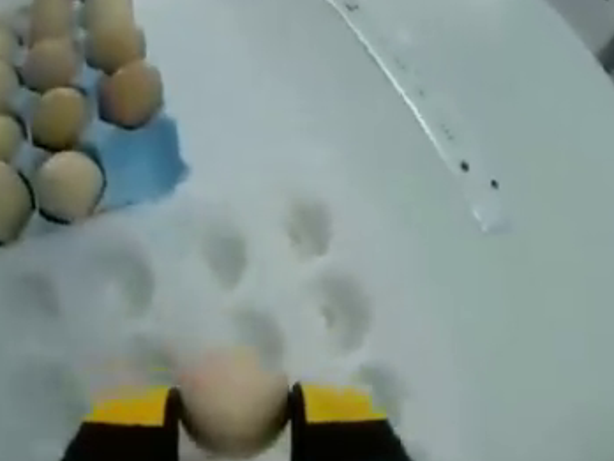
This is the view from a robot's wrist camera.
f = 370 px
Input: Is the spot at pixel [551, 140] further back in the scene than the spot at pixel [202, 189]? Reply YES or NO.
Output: YES
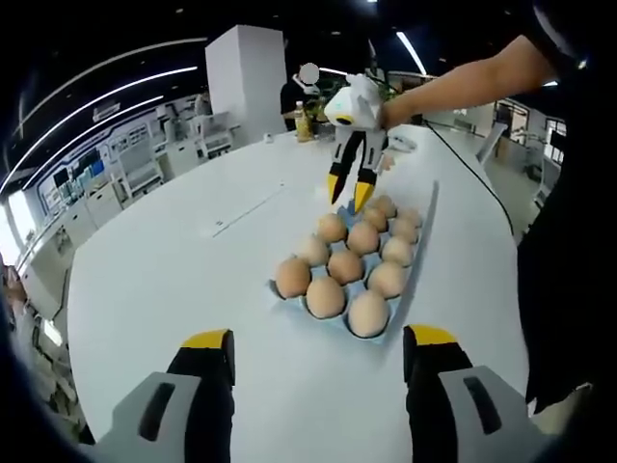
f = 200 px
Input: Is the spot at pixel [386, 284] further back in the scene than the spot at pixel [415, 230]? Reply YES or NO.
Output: NO
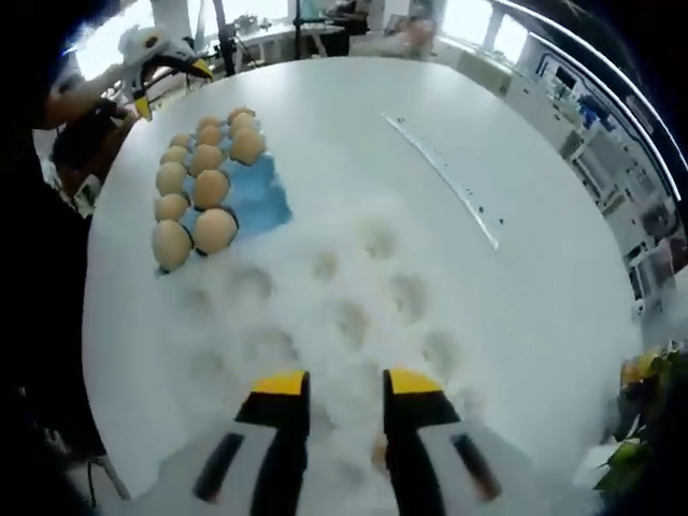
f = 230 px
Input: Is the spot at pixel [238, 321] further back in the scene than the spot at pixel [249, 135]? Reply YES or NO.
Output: NO
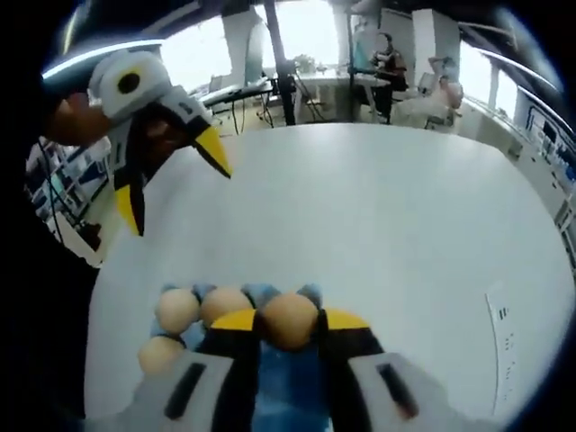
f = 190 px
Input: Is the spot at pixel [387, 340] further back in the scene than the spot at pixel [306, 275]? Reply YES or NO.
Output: NO
